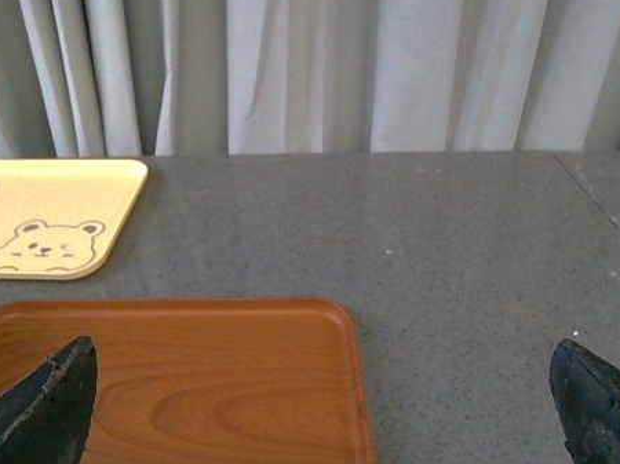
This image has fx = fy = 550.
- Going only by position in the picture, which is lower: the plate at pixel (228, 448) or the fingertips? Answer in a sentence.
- The plate at pixel (228, 448) is lower in the picture.
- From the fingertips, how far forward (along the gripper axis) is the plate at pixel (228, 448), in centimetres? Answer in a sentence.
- In the pointing direction, the distance still to close between the jaws and the plate at pixel (228, 448) is 16 cm.
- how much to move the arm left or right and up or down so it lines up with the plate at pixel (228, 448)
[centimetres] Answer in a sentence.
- To line the gripper up with the plate at pixel (228, 448), it should move 4 cm left and 23 cm down.
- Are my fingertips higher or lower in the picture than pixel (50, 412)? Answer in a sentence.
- In the picture, the fingertips appear higher than pixel (50, 412).
